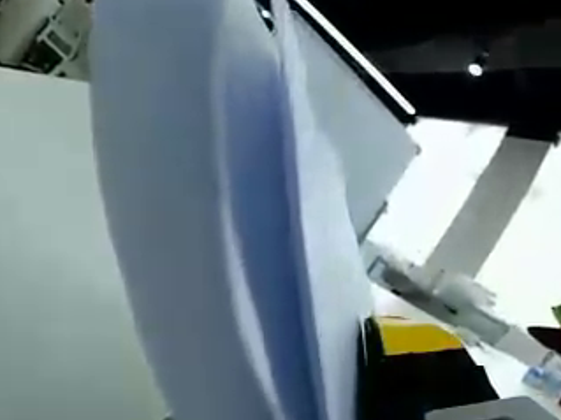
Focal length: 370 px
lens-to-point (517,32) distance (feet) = 7.3
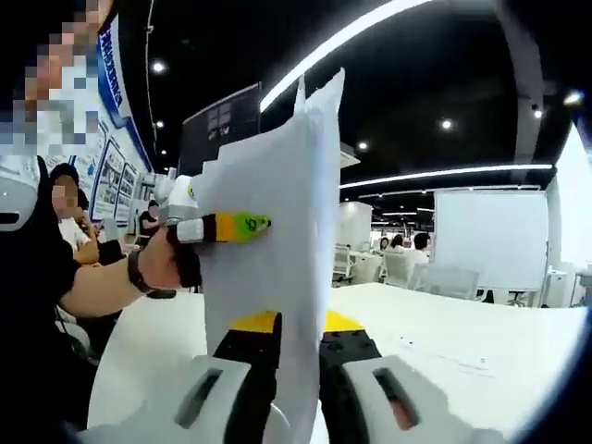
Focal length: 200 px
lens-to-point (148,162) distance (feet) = 12.8
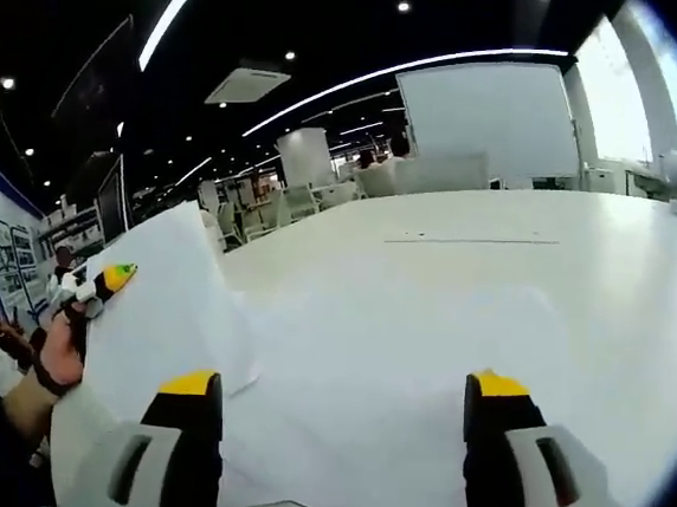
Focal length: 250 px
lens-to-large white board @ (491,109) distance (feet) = 2.9
